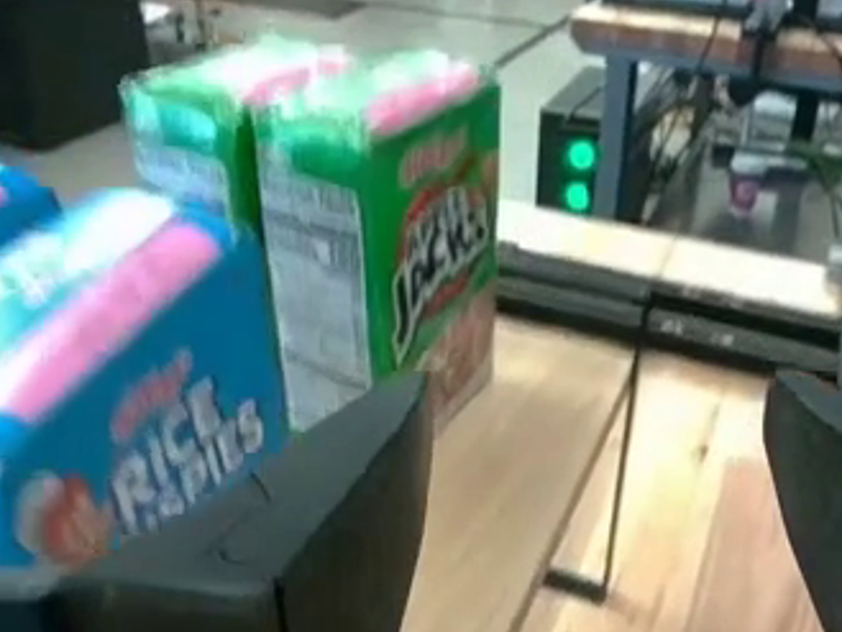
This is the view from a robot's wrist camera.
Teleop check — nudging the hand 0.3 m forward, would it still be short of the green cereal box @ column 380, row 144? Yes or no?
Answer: No.
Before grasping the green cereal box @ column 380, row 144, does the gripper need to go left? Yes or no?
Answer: Yes.
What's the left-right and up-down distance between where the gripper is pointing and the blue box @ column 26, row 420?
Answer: 0.081 m to the left, then 0.004 m down.
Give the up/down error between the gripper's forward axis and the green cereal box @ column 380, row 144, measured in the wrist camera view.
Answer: 0.010 m up.
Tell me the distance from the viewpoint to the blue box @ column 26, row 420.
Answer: 0.114 m.
